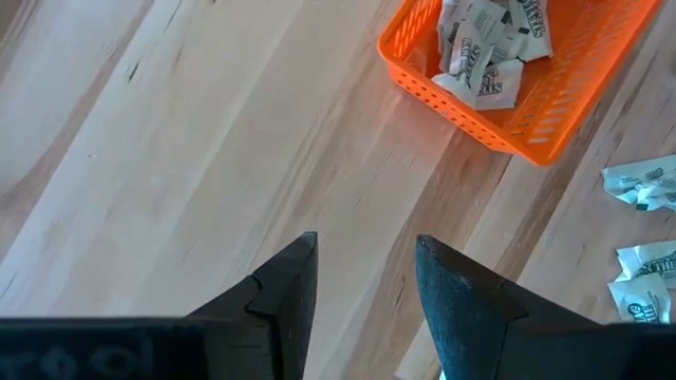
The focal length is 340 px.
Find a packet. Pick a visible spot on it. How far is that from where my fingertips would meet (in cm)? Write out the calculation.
Where the fingertips would meet: at (372, 253), depth ≈ 11.0 cm
Packet: at (501, 82), depth ≈ 22.7 cm
Ahead = object depth - fingertip depth = 22.7 - 11.0 = 11.7 cm
Right of the fingertips ≈ 9.7 cm
Down from the fingertips ≈ -9.3 cm
Total distance = √(ahead² + right² + down²) = √(11.7² + 9.7² + (-9.3)²) = 17.8 cm
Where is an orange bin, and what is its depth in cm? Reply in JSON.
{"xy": [597, 26], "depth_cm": 22.1}
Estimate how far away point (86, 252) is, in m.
0.228
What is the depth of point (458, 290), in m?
0.078
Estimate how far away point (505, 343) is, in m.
0.061
